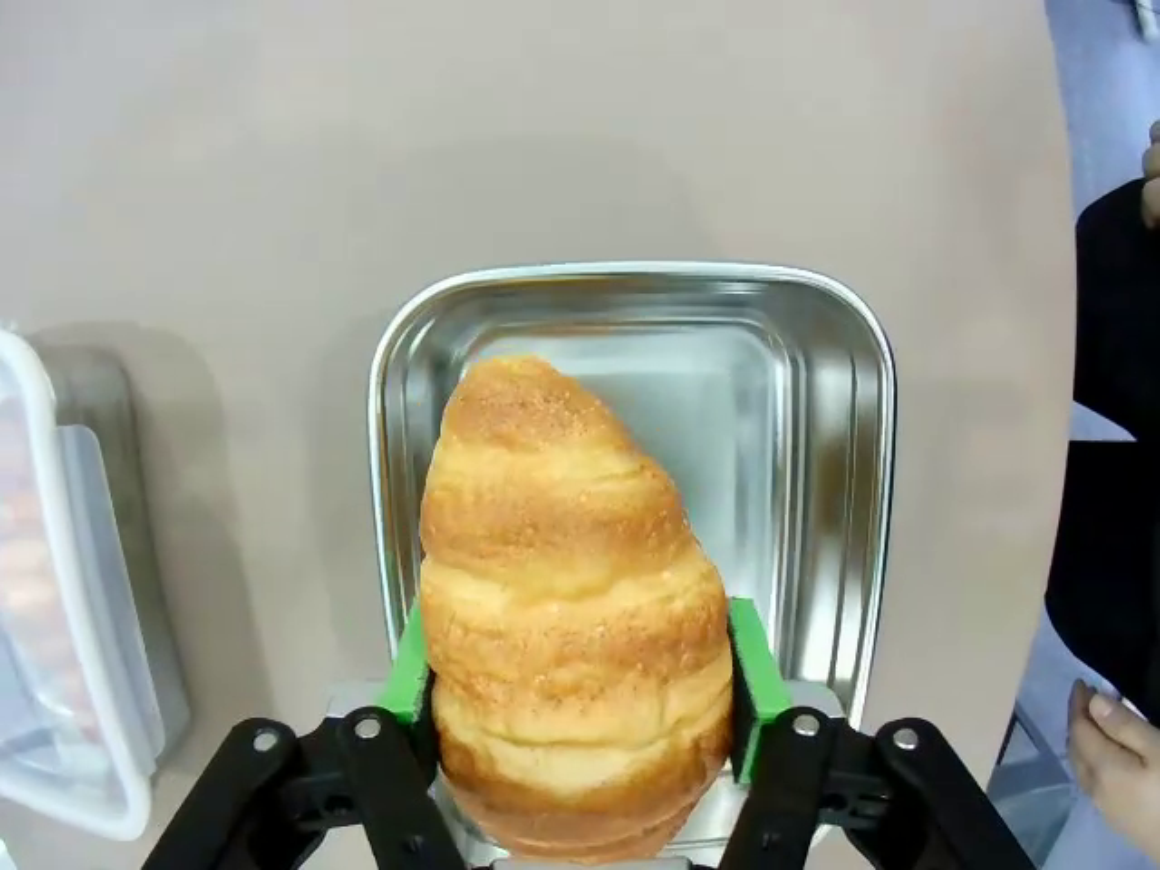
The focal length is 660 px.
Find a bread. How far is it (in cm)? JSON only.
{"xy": [573, 602], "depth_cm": 10.0}
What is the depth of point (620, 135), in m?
0.189
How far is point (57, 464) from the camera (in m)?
0.149
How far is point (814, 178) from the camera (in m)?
0.191
